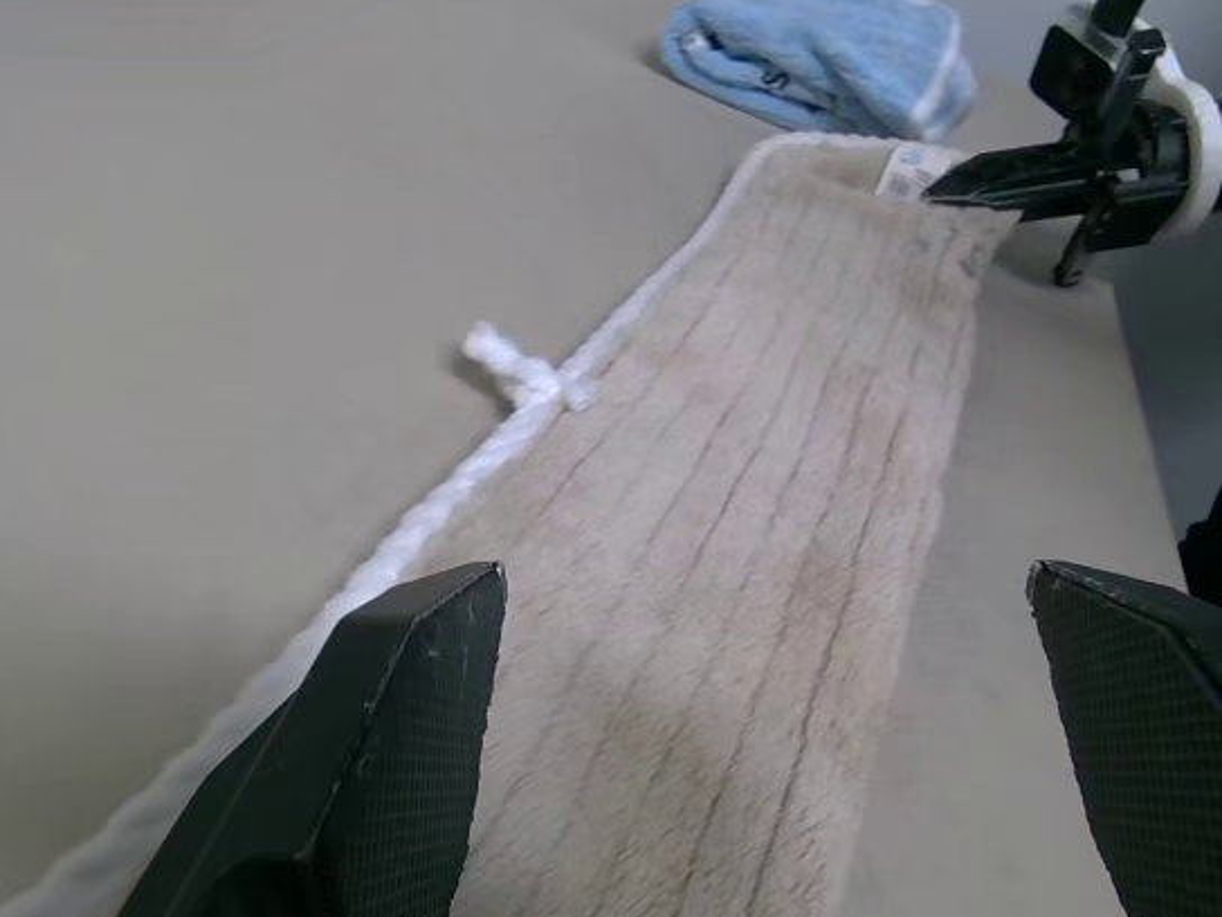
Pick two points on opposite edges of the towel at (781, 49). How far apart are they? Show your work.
True span ~ 16.0 cm
Edges: (663, 39), (966, 66)
Span in pixels = sqrt((966 - 663)**2 + (66 - 39)**2) = 304 px
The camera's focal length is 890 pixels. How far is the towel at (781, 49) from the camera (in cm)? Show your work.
Depth = focal length * true span / span in pixels = 890 * 16.0 / 304 = 46.8 cm
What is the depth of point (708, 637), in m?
0.195
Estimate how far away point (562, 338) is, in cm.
26.3
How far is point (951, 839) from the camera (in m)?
0.181
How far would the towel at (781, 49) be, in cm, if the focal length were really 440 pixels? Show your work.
Depth = focal length * true span / span in pixels = 440 * 16.0 / 304 = 23.2 cm
